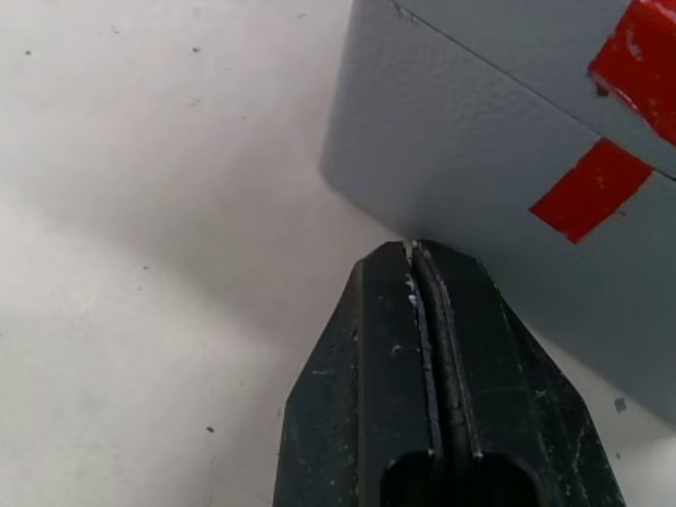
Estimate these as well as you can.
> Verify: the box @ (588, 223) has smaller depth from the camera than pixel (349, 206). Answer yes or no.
yes
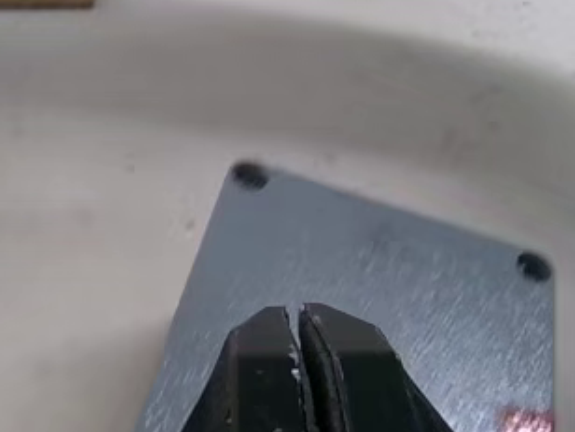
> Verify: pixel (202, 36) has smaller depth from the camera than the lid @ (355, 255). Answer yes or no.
no
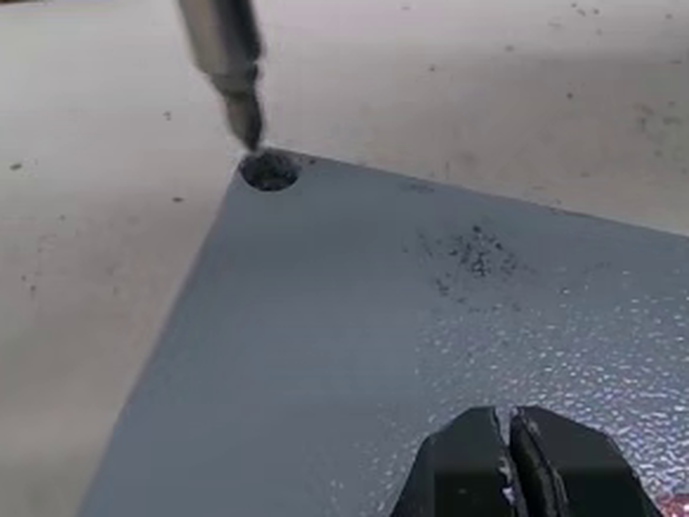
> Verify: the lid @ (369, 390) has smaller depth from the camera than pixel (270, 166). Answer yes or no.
yes
